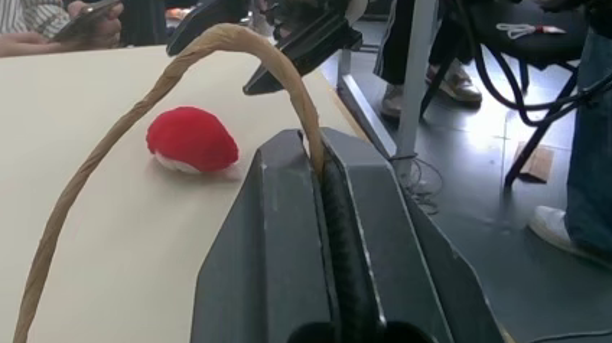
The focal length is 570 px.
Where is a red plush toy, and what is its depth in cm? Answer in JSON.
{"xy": [185, 137], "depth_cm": 40.8}
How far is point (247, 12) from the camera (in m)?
0.389
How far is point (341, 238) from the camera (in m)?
0.068
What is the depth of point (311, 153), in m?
0.085
